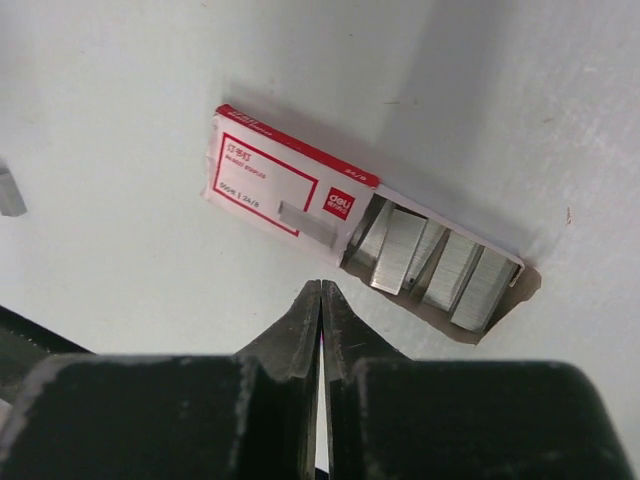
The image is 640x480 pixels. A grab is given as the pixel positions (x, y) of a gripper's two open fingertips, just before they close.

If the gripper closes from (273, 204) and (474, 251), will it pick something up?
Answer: No

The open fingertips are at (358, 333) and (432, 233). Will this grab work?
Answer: No

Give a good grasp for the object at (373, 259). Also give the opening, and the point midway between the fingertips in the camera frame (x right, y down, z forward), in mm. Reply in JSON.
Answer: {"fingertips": [[330, 277], [395, 152]], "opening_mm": 61, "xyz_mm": [13, -8, 150]}

